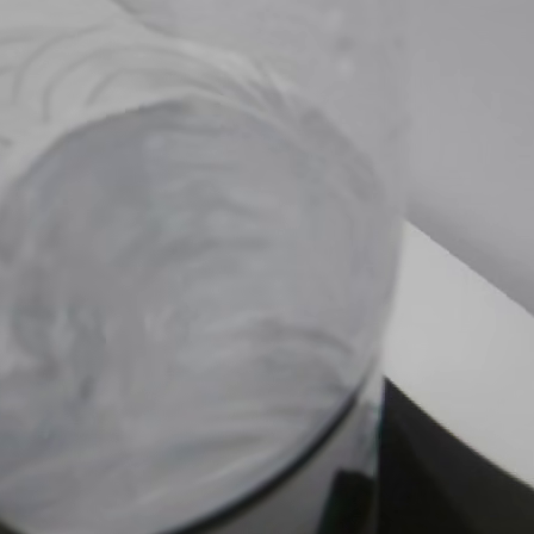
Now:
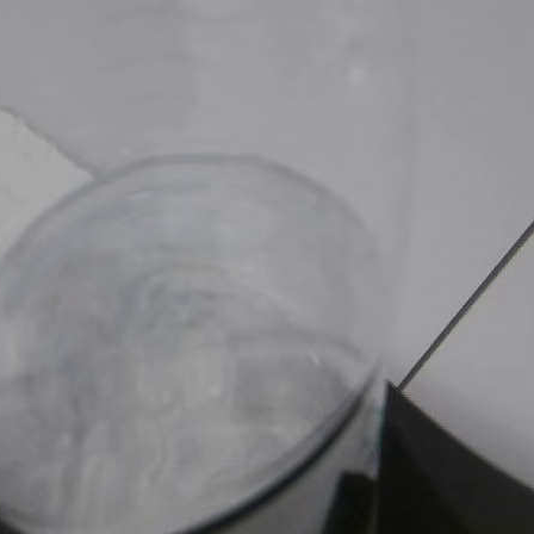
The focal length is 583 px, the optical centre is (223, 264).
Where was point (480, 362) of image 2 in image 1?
out of view
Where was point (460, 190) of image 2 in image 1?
out of view
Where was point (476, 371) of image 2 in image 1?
out of view
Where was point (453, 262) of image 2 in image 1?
out of view
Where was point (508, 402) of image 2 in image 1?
out of view
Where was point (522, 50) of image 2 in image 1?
out of view
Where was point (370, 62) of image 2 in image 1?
out of view
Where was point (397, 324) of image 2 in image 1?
out of view
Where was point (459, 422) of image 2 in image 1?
out of view
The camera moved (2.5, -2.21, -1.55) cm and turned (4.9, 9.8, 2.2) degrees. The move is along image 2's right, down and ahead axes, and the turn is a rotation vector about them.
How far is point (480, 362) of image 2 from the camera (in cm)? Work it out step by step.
In image 1: out of view, so can't triangulate
Depth ≈ 34.3 cm
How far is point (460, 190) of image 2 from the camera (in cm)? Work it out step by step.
In image 1: out of view, so can't triangulate
Depth ≈ 31.5 cm
